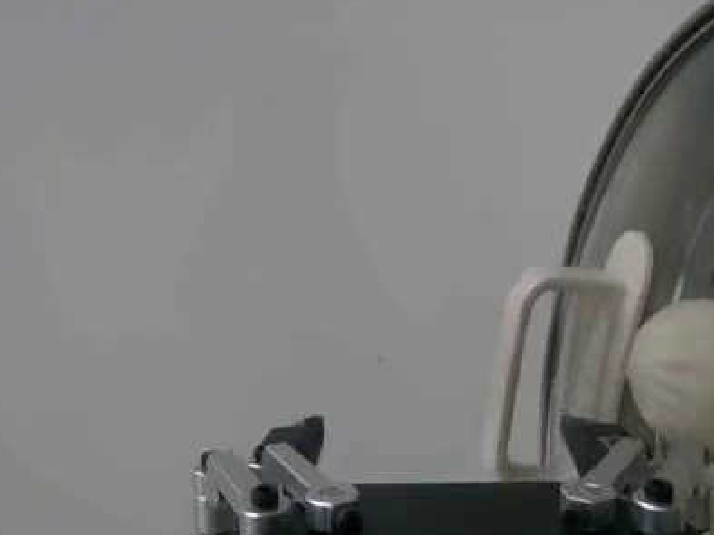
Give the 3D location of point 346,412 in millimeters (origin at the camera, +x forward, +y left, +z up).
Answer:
(572, 9, -140)

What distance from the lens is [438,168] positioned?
0.564 metres

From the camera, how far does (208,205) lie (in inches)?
22.49

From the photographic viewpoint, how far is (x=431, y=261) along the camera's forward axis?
0.565 meters

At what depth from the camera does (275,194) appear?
569mm

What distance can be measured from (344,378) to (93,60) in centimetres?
37.9

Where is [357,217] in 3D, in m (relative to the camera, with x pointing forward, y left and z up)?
(0.567, -0.001, 0.047)

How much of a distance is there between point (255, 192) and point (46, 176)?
200 mm

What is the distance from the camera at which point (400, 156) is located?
1.855ft

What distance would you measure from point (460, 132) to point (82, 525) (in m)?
0.527

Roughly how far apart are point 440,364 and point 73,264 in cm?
36.1

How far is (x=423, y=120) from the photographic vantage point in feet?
1.853

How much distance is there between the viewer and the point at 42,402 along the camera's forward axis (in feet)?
1.941

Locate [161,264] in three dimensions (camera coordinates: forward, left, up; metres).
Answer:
(0.574, 0.181, 0.002)

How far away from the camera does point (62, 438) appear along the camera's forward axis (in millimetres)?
590

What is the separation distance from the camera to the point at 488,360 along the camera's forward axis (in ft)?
1.852

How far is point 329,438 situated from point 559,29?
452mm

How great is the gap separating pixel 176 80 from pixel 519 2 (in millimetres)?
333
